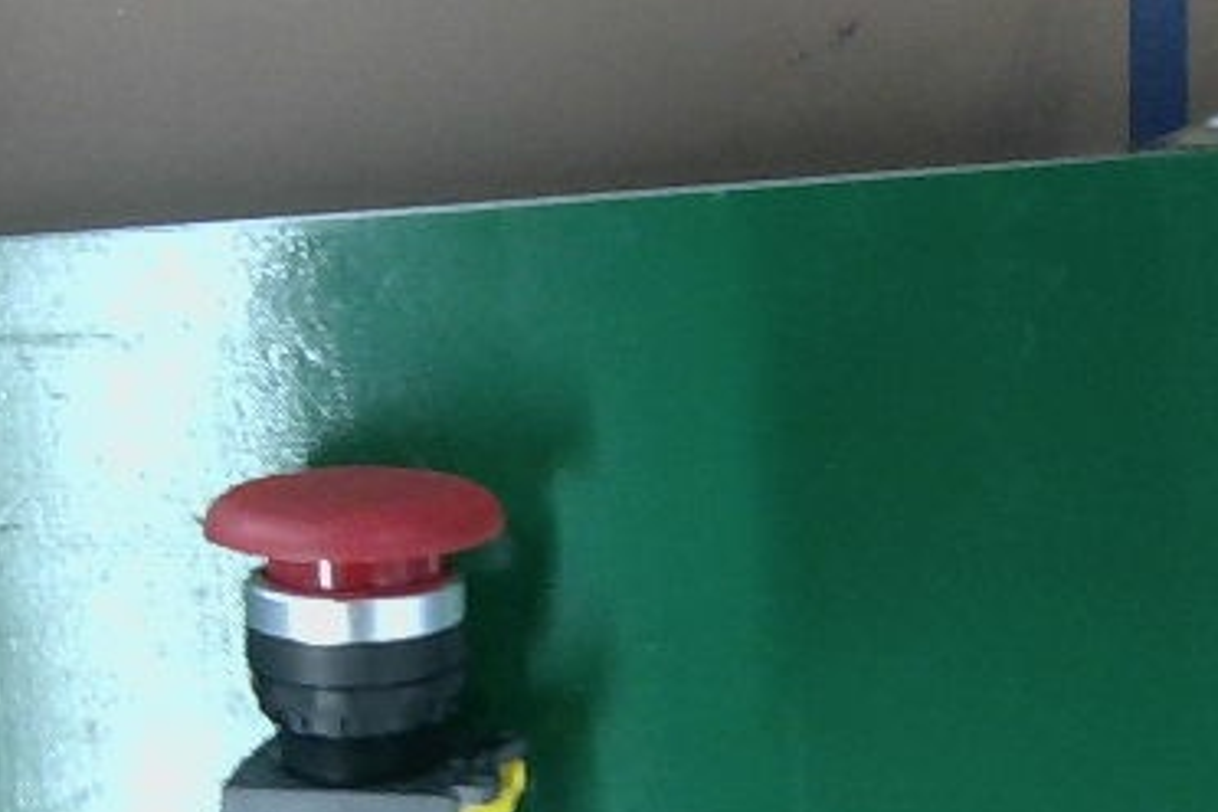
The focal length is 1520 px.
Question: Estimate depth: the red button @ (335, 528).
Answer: The red button @ (335, 528) sits about 19.6 centimeters away.

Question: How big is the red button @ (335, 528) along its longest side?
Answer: close to 3.9 centimeters

